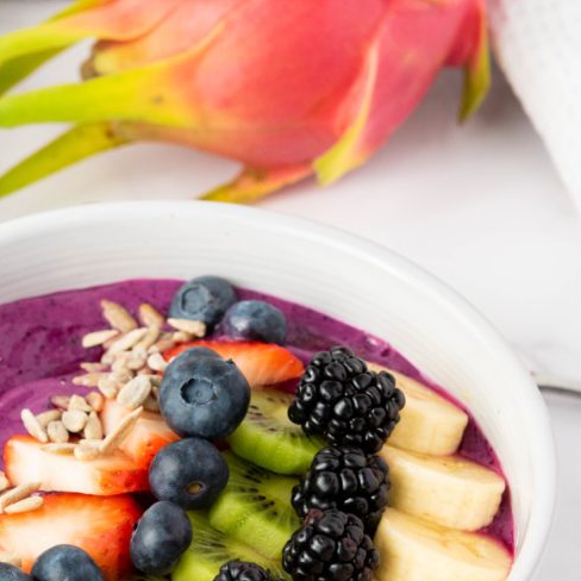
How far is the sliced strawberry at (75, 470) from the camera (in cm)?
67.4
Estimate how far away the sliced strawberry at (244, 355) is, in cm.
69.4
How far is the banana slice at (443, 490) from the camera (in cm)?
67.0
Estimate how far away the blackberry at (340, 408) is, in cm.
66.7
